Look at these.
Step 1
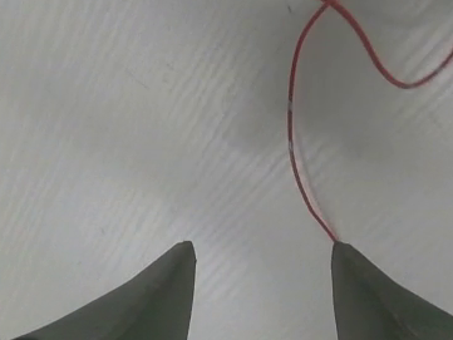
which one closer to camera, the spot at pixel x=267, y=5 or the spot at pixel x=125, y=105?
the spot at pixel x=267, y=5
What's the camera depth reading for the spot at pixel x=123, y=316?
9.1 cm
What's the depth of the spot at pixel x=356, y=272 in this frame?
11.6 cm
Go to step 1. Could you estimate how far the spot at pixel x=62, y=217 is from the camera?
21.2 cm
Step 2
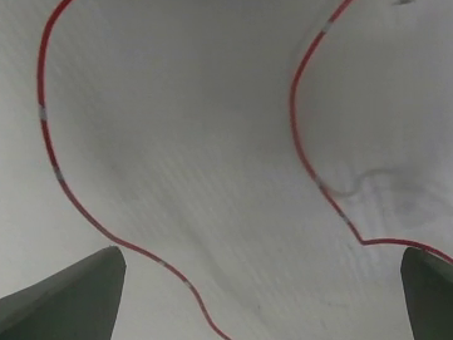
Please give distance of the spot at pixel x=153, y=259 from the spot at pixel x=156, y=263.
0.2 cm
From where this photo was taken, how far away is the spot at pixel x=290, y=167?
15.2 cm
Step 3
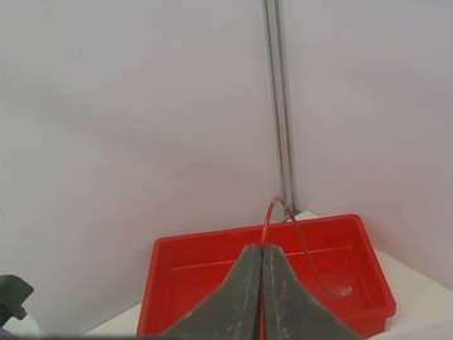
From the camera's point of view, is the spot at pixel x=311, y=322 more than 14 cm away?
no
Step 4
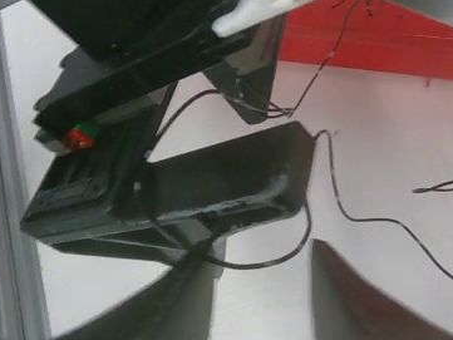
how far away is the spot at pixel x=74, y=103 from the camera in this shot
15.8 cm
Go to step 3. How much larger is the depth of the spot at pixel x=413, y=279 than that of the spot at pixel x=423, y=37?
18.9 cm
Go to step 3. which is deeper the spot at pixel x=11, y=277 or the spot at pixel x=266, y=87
the spot at pixel x=266, y=87
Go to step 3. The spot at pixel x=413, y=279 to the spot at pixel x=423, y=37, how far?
47.0 cm
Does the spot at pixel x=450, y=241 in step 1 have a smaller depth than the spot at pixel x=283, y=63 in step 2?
no
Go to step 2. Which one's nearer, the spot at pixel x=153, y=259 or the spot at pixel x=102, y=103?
the spot at pixel x=102, y=103
